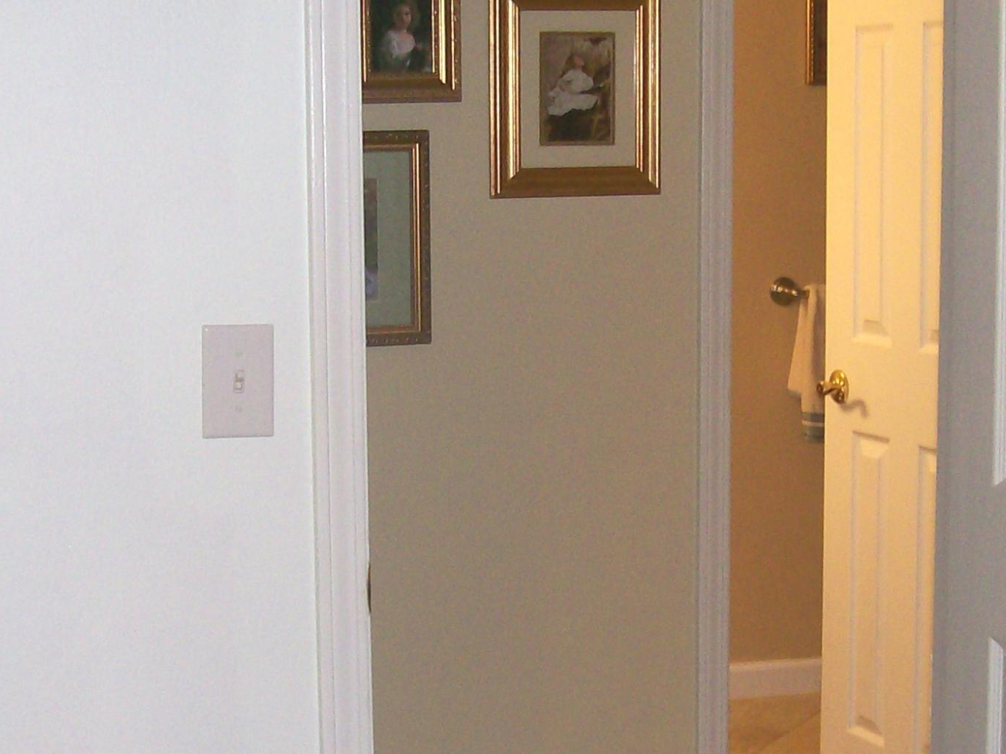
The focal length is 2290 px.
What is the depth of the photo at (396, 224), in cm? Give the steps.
Opposite edges: (395, 131), (399, 344)
True size ≈ 33.4 cm
Size in pixels = √((399 - 395)² + (344 - 131)²) = 213 px
Distance from the camera = focal length · true size / size in pixels = 2290 · 33.4 / 213 = 359.1 cm
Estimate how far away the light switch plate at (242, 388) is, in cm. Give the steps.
Opposite edges: (237, 324), (237, 437)
True size ≈ 12.2 cm
Size in pixels = 437 - 324 = 113 px
Distance from the camera = focal length · true size / size in pixels = 2290 · 12.2 / 113 = 247.2 cm
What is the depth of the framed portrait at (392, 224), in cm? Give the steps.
Opposite edges: (394, 130), (396, 345)
True size ≈ 33.6 cm
Size in pixels = √((396 - 394)² + (345 - 130)²) = 215 px
Distance from the camera = focal length · true size / size in pixels = 2290 · 33.6 / 215 = 357.9 cm
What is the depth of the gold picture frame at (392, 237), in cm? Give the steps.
Opposite edges: (395, 131), (397, 345)
True size ≈ 33.4 cm
Size in pixels = √((397 - 395)² + (345 - 131)²) = 214 px
Distance from the camera = focal length · true size / size in pixels = 2290 · 33.4 / 214 = 357.4 cm
